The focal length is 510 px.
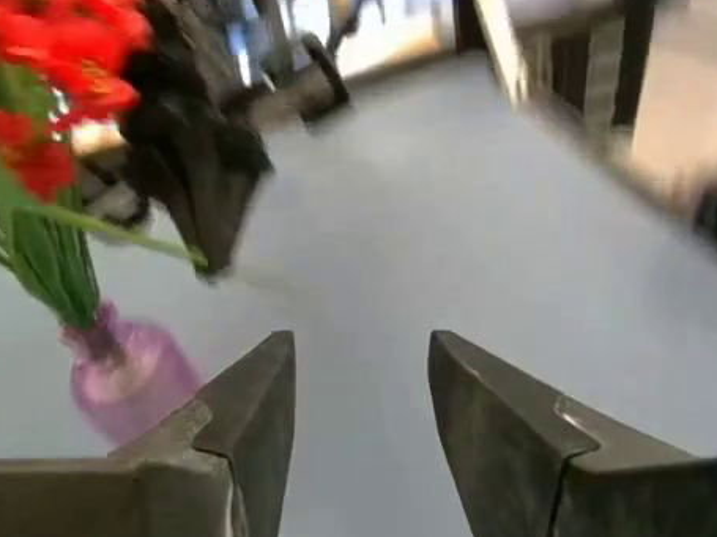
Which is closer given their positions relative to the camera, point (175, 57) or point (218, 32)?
point (175, 57)

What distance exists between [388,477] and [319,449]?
0.047 m

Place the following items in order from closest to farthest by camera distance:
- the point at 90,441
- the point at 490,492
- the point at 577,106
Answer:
the point at 490,492, the point at 90,441, the point at 577,106

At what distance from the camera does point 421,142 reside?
1.773 ft

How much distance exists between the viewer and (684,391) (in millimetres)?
303

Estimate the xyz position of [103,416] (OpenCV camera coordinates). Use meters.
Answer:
(-0.141, 0.082, 0.269)

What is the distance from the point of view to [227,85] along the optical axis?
0.884 ft

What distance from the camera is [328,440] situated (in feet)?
1.049

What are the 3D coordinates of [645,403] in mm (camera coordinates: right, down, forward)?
(161, 77, 302)

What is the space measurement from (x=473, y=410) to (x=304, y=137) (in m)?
0.555

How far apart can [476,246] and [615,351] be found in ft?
0.423

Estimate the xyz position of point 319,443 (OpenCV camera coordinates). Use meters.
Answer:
(-0.025, 0.110, 0.320)

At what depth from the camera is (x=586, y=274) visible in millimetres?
374

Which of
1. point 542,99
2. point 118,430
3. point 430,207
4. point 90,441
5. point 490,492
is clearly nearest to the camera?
point 490,492

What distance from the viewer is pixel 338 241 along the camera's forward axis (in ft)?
1.489

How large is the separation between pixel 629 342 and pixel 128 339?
0.298m

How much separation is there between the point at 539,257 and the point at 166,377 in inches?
10.93

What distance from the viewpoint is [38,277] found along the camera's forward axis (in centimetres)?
20.4

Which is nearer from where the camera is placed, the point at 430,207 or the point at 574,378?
the point at 574,378

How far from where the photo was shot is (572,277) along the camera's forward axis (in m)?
0.374

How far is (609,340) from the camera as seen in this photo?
13.14 inches

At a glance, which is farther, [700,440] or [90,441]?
[90,441]

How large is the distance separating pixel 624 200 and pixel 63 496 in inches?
17.81
